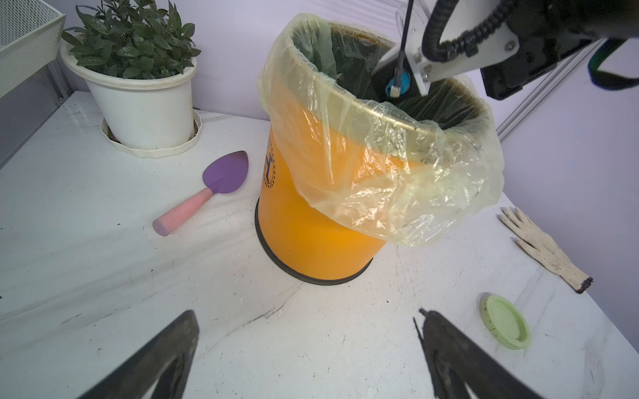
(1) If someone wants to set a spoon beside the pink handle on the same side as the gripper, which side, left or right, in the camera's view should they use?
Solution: Right.
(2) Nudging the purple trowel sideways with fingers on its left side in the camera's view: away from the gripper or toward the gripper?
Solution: Toward the gripper.
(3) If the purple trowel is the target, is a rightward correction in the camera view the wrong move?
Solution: Yes.
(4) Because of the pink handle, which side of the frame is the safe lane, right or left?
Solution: Right.
